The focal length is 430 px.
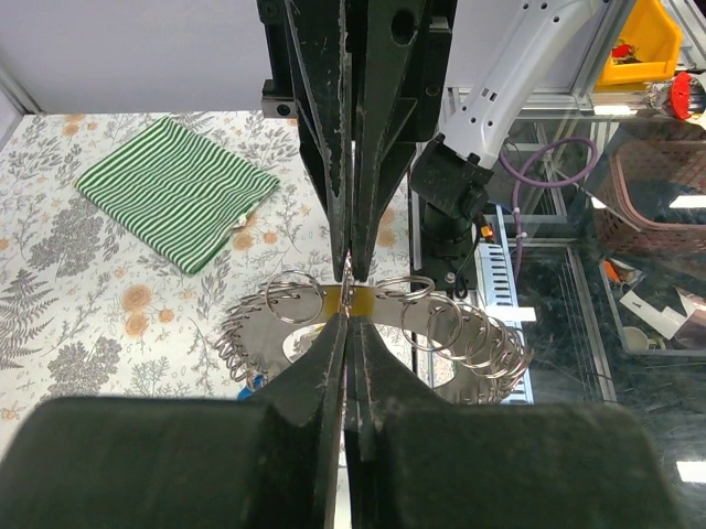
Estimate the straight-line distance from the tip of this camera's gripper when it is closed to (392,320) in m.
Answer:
0.023

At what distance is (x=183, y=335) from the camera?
1.777 ft

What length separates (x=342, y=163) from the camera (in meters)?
0.138

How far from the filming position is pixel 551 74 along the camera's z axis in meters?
0.737

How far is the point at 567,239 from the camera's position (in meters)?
0.591

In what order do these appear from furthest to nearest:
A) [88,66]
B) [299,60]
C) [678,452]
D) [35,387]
[88,66]
[35,387]
[678,452]
[299,60]

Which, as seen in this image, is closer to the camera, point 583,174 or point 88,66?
point 583,174

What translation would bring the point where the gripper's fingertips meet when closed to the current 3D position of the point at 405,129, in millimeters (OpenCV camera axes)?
(25, -79, 35)

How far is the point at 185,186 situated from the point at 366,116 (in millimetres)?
596

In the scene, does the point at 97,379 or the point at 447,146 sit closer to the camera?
the point at 447,146

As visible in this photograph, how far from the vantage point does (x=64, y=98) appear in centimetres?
81.6

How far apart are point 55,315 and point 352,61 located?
598 millimetres

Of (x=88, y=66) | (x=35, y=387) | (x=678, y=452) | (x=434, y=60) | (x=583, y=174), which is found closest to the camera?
(x=434, y=60)

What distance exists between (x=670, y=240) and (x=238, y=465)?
28.10 inches

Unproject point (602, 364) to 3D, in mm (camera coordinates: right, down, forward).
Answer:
(290, 110, 498)

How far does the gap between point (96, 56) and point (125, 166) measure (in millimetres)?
231

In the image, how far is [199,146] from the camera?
698 mm

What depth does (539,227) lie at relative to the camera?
60.5cm

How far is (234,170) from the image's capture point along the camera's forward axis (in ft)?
2.198

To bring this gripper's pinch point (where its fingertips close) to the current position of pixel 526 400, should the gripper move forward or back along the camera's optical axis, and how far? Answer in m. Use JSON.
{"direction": "forward", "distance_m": 0.330}

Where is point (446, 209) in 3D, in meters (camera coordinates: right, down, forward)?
(0.104, -0.070, 0.494)

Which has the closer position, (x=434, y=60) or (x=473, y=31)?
(x=434, y=60)

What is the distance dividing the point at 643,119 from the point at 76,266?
3.043 ft

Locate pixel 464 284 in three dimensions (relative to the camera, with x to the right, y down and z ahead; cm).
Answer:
(14.1, 1.9, 55.3)

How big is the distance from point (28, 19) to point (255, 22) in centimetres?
37.1

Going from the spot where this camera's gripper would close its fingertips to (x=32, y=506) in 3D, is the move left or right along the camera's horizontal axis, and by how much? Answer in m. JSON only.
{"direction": "left", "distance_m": 0.018}

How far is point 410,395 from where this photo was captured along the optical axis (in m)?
0.079
